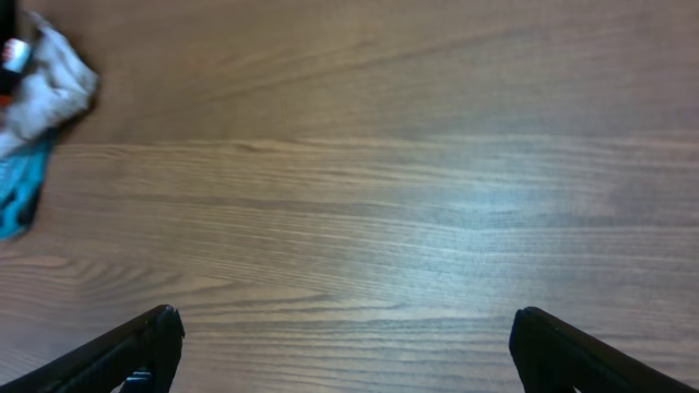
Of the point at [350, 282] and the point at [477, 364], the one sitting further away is the point at [350, 282].
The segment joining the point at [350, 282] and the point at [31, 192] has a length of 48.5 centimetres.
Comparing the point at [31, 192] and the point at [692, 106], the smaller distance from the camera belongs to the point at [692, 106].
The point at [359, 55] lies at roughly 40.6 centimetres from the camera.
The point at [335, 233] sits 35.9 centimetres from the camera.
